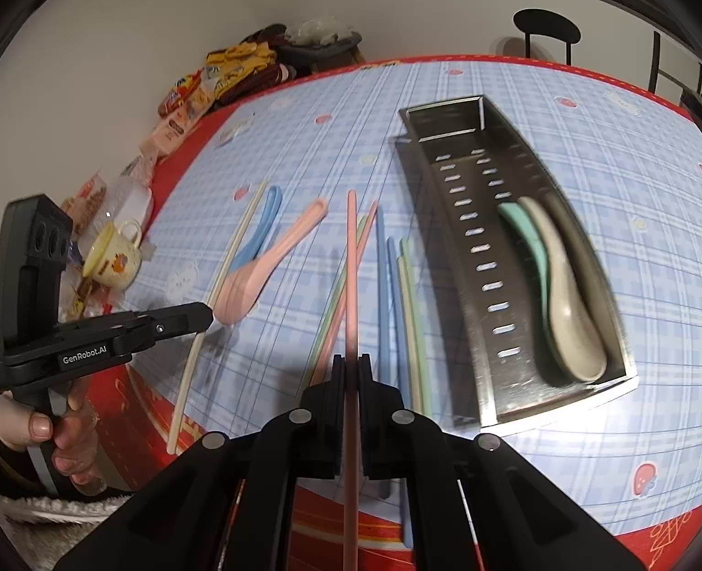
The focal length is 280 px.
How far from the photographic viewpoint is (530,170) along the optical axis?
17.7cm

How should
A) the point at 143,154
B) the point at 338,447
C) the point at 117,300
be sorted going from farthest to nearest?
the point at 143,154 → the point at 117,300 → the point at 338,447

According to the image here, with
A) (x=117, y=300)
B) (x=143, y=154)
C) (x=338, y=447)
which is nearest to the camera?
(x=338, y=447)

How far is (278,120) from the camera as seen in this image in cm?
41.5

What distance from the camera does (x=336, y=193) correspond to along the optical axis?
0.273m

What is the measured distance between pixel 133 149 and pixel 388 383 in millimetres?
927

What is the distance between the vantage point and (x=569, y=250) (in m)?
0.148

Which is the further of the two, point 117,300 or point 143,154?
point 143,154

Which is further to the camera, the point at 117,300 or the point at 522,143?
the point at 117,300

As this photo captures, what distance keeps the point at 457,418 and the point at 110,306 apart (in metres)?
0.537

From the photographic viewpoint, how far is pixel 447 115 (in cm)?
24.0

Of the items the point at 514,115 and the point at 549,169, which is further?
the point at 514,115

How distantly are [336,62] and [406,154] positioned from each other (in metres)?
1.094

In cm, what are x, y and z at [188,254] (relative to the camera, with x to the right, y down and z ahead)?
(-21.4, -4.1, 32.5)

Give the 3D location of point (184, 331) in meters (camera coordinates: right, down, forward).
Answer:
(-0.107, 0.029, 0.156)

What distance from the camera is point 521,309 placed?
0.164 meters

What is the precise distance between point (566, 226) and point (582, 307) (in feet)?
0.181

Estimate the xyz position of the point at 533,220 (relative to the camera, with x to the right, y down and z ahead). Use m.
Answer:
(0.130, -0.047, 0.166)

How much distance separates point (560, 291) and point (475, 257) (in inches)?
2.75

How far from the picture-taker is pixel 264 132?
41.1 cm

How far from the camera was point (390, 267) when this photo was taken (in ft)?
0.697

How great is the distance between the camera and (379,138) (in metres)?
0.294

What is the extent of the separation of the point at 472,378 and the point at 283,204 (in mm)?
250
